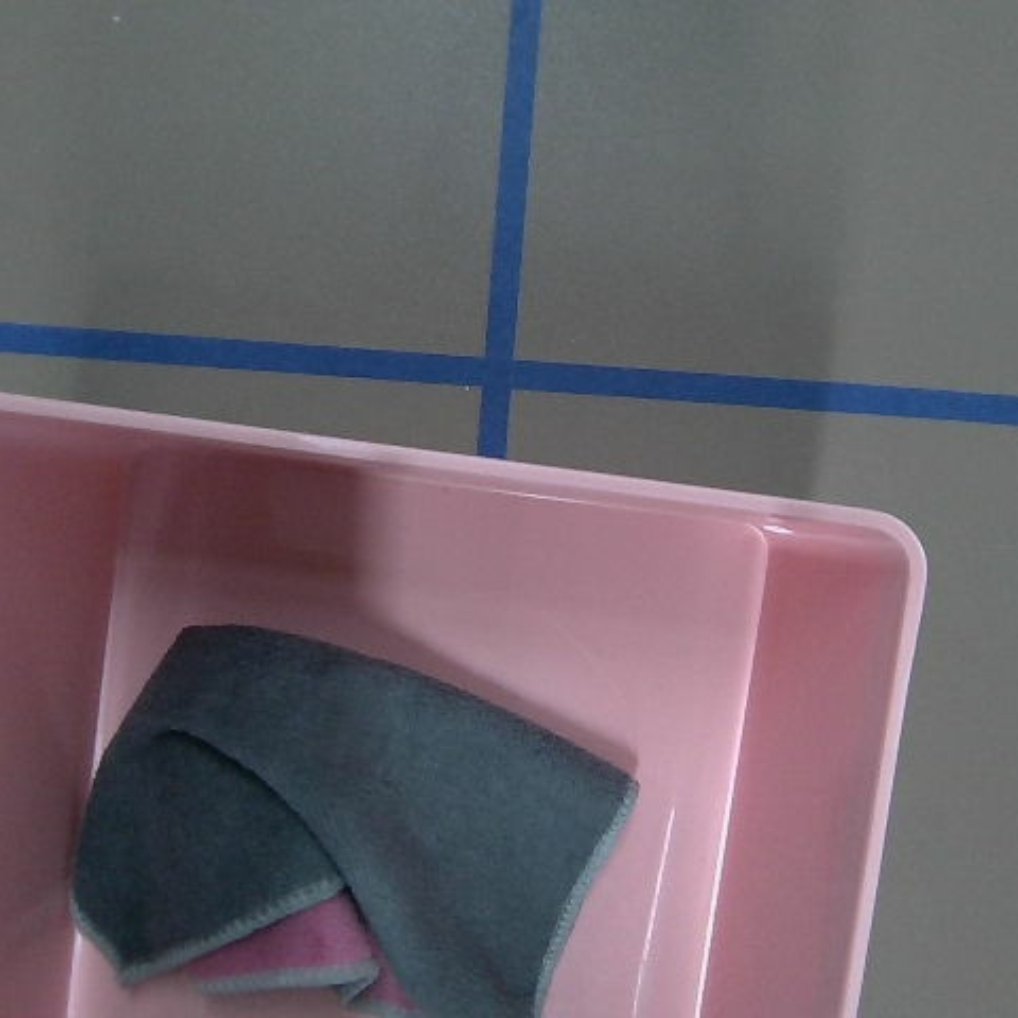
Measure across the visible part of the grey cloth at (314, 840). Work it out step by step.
Actual size ≈ 16.9 cm
Edge pixels: (98, 774), (574, 921)
Apparent size = √((574 - 98)² + (921 - 774)²) = 498 px
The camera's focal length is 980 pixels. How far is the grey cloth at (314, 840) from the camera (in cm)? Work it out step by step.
Depth = focal length · actual size / apparent size = 980 · 16.9 / 498 = 33.3 cm
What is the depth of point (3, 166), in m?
0.332
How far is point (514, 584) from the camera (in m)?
0.337
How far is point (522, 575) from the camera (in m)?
0.336
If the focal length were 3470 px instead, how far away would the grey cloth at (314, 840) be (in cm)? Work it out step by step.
Depth = focal length · actual size / apparent size = 3470 · 16.9 / 498 = 117.8 cm
